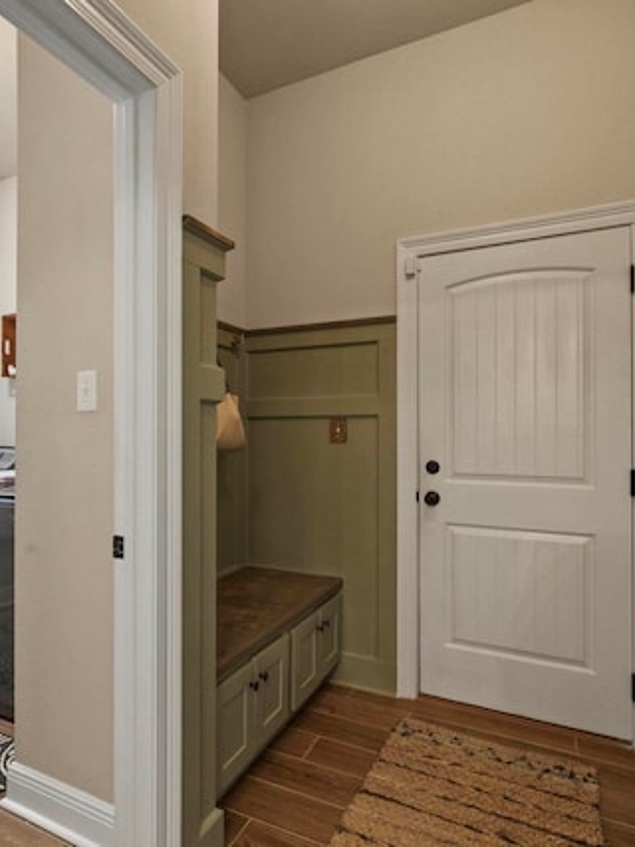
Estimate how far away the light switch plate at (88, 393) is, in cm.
147.6
